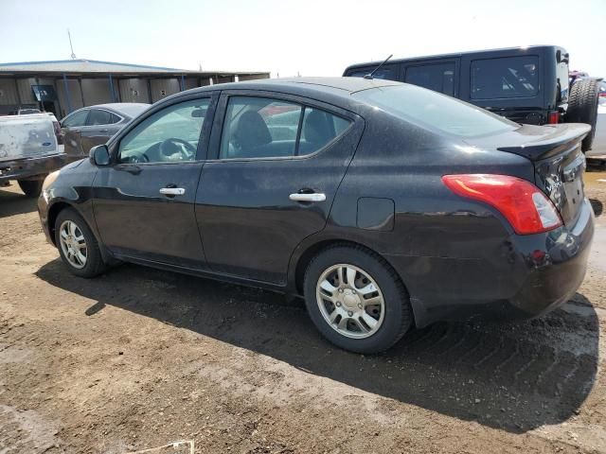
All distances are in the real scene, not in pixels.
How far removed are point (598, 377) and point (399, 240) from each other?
1322 mm

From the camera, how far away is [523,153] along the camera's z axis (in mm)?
2461

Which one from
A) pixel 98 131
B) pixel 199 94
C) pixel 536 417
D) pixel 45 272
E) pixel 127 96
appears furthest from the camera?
pixel 127 96

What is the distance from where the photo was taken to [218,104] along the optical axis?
3525 mm

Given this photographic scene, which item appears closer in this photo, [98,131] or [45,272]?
[45,272]

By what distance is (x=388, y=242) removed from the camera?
2.70m

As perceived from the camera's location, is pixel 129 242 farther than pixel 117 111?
No

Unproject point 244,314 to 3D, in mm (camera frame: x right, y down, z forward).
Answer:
(-444, 668, 3736)

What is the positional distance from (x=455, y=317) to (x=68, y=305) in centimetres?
314

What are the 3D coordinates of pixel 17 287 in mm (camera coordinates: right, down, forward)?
(-2689, 566, 4613)

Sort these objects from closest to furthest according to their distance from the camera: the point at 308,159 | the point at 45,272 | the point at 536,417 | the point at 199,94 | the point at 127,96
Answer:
the point at 536,417 < the point at 308,159 < the point at 199,94 < the point at 45,272 < the point at 127,96

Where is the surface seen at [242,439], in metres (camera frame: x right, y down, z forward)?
(-0.30, 1.04, 2.40)

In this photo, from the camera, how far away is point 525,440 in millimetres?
2256

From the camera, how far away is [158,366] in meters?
3.09

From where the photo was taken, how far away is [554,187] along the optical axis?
2547 mm

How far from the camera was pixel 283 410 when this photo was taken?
2.60 meters

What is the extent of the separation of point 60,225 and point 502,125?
3.95 metres

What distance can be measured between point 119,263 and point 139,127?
140 centimetres

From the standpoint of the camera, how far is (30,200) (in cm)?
884

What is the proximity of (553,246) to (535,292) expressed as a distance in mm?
249

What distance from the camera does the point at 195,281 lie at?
14.6ft

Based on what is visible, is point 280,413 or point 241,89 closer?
point 280,413

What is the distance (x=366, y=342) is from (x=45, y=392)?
6.36 feet
